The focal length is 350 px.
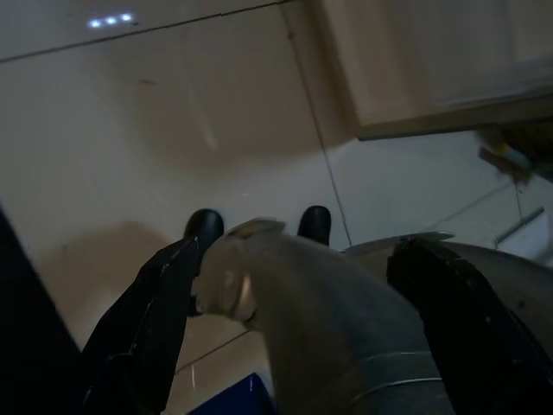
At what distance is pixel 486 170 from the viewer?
0.936 m

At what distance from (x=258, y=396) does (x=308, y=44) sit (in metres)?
0.714

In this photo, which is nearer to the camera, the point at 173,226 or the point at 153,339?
the point at 153,339

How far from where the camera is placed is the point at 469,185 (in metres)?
0.910

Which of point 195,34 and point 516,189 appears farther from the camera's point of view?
point 516,189

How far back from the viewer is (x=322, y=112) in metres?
0.721

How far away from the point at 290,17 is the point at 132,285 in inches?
28.08

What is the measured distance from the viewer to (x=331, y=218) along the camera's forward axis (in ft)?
2.415

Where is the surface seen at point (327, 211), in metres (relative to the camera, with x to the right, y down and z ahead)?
(0.095, 0.010, 0.720)

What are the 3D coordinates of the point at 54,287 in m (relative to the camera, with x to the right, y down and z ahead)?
(-0.364, 0.131, 0.566)

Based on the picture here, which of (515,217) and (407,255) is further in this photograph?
(515,217)

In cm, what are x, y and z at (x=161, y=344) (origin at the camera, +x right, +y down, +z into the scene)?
(-2.7, 3.1, 8.0)

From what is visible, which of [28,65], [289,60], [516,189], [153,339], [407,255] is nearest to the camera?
[153,339]

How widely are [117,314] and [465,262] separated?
86mm

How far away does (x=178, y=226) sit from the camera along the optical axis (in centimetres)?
63.1

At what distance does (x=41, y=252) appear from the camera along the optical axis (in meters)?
0.556

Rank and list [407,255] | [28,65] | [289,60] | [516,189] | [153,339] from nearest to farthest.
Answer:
[153,339], [407,255], [28,65], [289,60], [516,189]

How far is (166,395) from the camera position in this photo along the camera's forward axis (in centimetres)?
8.0

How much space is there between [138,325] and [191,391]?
2.291 ft

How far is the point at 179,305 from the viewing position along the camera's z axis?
92mm

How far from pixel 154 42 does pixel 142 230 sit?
323 mm

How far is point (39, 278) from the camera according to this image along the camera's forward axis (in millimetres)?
557
